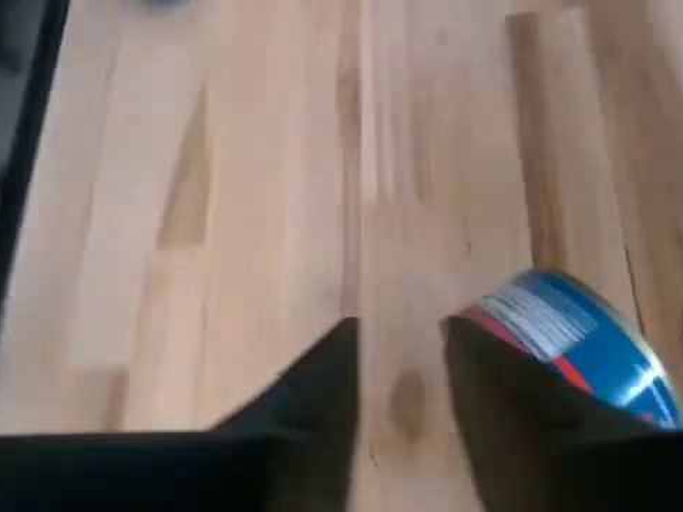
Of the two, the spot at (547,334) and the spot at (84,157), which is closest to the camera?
the spot at (547,334)
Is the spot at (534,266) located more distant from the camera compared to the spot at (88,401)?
no
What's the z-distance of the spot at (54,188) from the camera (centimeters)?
31.4 cm
